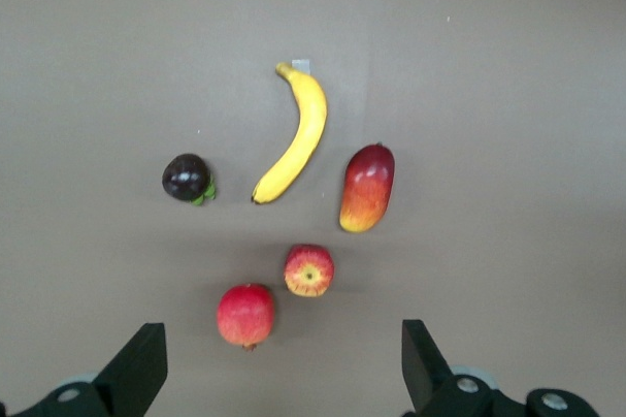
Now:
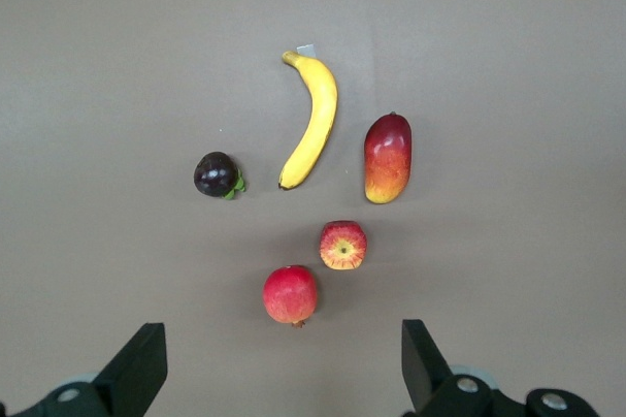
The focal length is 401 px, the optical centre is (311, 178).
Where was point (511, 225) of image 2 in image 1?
[476, 271]
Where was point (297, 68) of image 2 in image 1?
[289, 82]
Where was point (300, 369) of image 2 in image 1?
[244, 393]
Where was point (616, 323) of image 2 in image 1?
[559, 379]
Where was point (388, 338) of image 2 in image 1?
[339, 370]
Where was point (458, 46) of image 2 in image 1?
[451, 88]
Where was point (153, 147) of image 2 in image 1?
[122, 137]
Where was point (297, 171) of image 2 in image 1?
[273, 187]
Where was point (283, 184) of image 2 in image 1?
[256, 198]
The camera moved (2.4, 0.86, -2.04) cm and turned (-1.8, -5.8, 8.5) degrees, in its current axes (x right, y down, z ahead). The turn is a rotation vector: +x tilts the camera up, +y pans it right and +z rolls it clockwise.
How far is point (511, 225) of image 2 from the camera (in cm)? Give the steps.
Match in image 1: (476, 271)
Lens distortion: small
Corrected for the turn = (476, 271) rotated by (1.8, 5.8, -8.5) degrees = (536, 233)
Shift in x = 536 - 511 = 25 px
Pixels from centre = 536 - 311 = 225 px
Depth = (focal length * move right - pixels from centre * move ahead) / shift = (401 * 2.4 - 225 * (-2.04)) / 25 = (962.4 - (-459)) / 25 = 1421.4 / 25 = 56.9 cm
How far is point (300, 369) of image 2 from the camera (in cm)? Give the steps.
Match in image 1: (244, 393)
Lens distortion: small
Corrected for the turn = (244, 393) rotated by (1.8, 5.8, -8.5) degrees = (316, 380)
Shift in x = 316 - 300 = 16 px
Pixels from centre = 316 - 311 = 5 px
Depth = (focal length * move right - pixels from centre * move ahead) / shift = (401 * 2.4 - 5 * (-2.04)) / 16 = (962.4 - (-10.2)) / 16 = 972.6 / 16 = 60.8 cm
